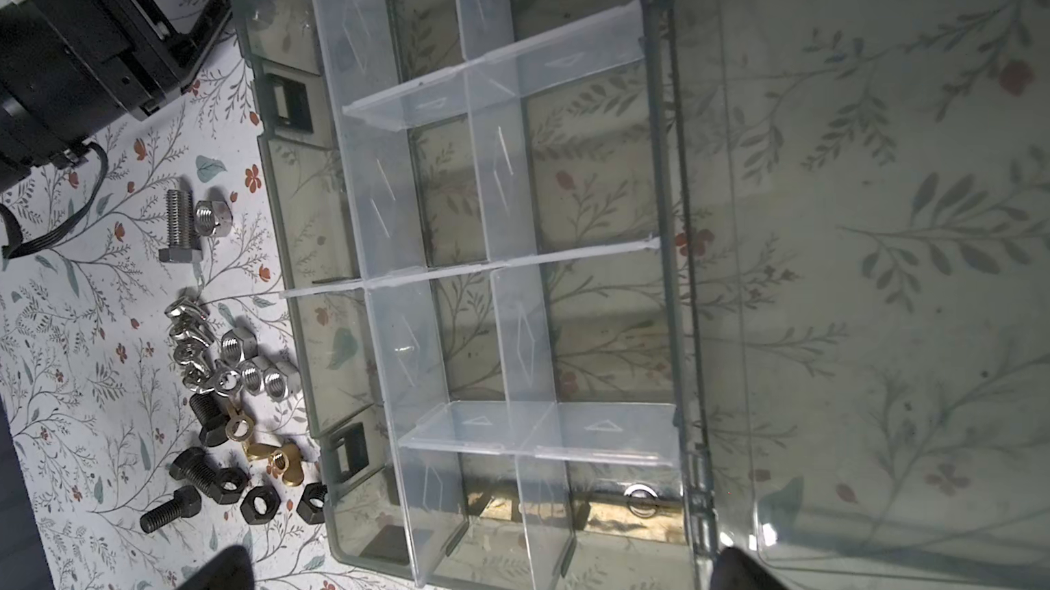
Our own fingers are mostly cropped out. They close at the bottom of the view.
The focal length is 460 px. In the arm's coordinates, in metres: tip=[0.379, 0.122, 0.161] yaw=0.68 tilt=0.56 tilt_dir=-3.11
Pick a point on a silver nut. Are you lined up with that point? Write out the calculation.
Silver nut: pixel (240, 340)
Spot straight below the gripper: (615, 376)
Error right in the picture: about -0.260 m
Error up in the picture: about -0.005 m (measured parallel to the ground, though from here the point appears above the landing spot)
Picture right, in the arm's axes = (cos(yaw), sin(yaw)) = (cos(0.68), sin(0.68)) = (0.778, 0.629)
Picture up, in the arm's axes = (-sin(yaw), cos(yaw)) = (-0.629, 0.778)
Move = error right * picture right + error up * picture up = -0.260 * (0.778, 0.629) + (-0.005) * (-0.629, 0.778) = (-0.199, -0.167) m
Target = tip + move = (0.379, 0.122) + (-0.199, -0.167) = (0.180, -0.045) m
Distance to move = sqrt((-0.199)^2 + (-0.167)^2) = 0.260 m
Lined up (within 0.02 m)? 0.260 >= 0.02, so no
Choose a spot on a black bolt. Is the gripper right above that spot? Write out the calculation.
Black bolt: pixel (184, 505)
Spot straight below the gripper: (615, 376)
Error right in the picture: about -0.350 m
Error up in the picture: about -0.147 m
Picture right, in the arm's axes = (cos(yaw), sin(yaw)) = (cos(0.68), sin(0.68)) = (0.778, 0.629)
Picture up, in the arm's axes = (-sin(yaw), cos(yaw)) = (-0.629, 0.778)
Move = error right * picture right + error up * picture up = -0.350 * (0.778, 0.629) + (-0.147) * (-0.629, 0.778) = (-0.180, -0.335) m
Target = tip + move = (0.379, 0.122) + (-0.180, -0.335) = (0.199, -0.213) m
Distance to move = sqrt((-0.180)^2 + (-0.335)^2) = 0.380 m
Lined up (within 0.02 m)? 0.380 >= 0.02, so no
